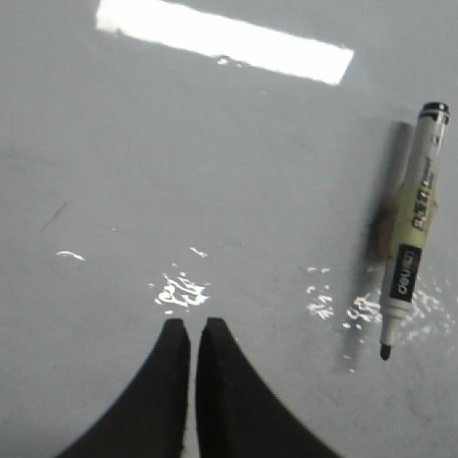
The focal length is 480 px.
<question>Which way should I slide the crop box to centre the short thin dark scratch, right or left? Format: JSON</question>
<answer>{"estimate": "left"}</answer>
<question>Would the short thin dark scratch have to move leftward in the picture to reach its centre? Format: JSON</question>
<answer>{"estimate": "no"}</answer>
